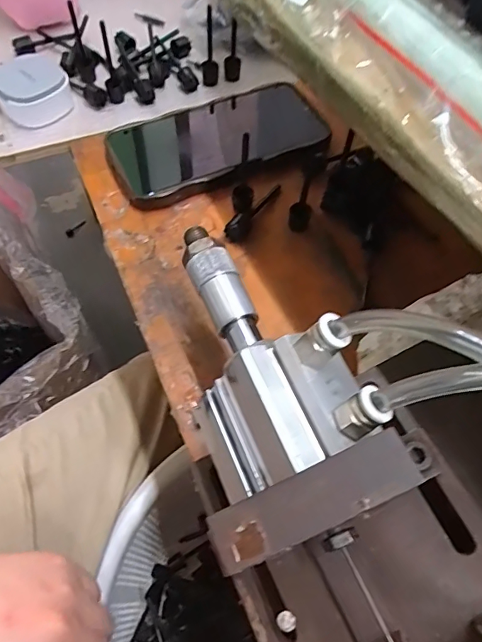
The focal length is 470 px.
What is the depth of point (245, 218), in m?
0.331
